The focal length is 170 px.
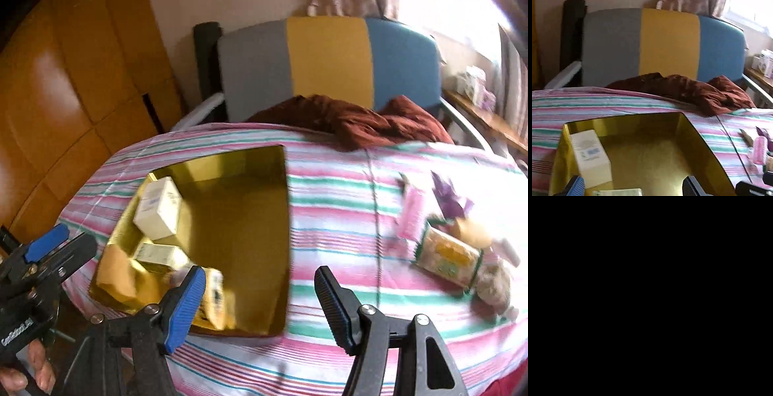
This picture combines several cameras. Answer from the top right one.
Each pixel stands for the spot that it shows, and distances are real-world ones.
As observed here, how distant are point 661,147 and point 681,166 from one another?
0.066 metres

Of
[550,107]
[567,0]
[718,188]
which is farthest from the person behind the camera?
[567,0]

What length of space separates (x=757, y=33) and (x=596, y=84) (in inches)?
60.01

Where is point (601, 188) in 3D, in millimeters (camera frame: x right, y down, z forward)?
(-87, 153, 245)

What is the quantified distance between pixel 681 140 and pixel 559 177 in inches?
11.05

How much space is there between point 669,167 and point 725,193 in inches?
4.90

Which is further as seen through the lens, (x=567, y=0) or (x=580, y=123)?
(x=567, y=0)

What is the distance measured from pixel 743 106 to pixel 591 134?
535 millimetres

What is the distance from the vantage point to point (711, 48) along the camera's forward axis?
1043 millimetres

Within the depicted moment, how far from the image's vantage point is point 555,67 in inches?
49.98

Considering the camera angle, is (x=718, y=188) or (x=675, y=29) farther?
(x=675, y=29)

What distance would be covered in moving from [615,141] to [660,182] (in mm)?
141

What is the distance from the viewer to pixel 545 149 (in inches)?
12.19

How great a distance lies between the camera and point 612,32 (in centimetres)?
98.4

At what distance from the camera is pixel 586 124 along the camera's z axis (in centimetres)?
33.8

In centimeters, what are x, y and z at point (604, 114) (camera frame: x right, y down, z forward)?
(-13.3, 4.6, 45.0)

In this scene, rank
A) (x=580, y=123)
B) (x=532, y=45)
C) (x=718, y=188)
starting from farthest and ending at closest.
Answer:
1. (x=532, y=45)
2. (x=580, y=123)
3. (x=718, y=188)

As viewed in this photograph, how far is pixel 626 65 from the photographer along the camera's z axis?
1.032m

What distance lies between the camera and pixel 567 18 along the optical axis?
3.221 ft

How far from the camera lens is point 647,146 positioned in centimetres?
35.3

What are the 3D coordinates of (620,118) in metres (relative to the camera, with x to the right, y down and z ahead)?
(-0.071, 0.046, 0.361)

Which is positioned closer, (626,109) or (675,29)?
(626,109)

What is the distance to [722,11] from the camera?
1.100 metres
